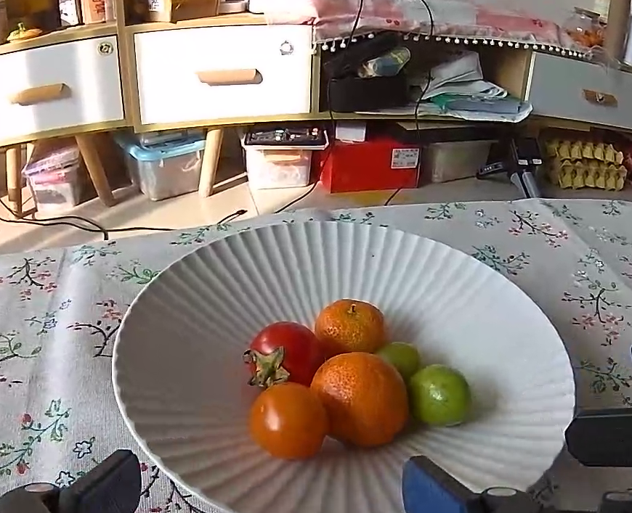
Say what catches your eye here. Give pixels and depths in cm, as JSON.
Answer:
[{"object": "white plate", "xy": [214, 292], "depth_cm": 28.0}]

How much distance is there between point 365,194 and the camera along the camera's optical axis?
125.5 cm

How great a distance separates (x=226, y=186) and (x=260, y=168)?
9.6cm

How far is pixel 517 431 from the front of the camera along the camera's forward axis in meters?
0.208

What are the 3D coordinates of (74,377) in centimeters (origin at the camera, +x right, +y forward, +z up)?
(-12.3, 25.3, -6.0)

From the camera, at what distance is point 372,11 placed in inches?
42.57

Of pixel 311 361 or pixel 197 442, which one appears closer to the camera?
pixel 197 442

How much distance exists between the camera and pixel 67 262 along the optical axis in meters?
0.360

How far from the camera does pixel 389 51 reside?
110.0cm

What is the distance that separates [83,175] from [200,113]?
1.019 feet

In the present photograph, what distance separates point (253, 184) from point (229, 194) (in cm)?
6.0

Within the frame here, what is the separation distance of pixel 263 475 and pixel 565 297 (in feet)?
0.849

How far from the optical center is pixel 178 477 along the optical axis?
0.167m

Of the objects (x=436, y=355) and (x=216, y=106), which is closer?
(x=436, y=355)

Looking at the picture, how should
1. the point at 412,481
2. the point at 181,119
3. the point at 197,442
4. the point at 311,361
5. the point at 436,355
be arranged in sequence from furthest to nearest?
the point at 181,119 > the point at 436,355 > the point at 311,361 > the point at 197,442 > the point at 412,481

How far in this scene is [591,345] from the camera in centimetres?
30.7

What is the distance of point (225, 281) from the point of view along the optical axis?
28.7cm

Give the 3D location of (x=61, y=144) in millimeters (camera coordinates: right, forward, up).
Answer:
(-553, 1091, 265)
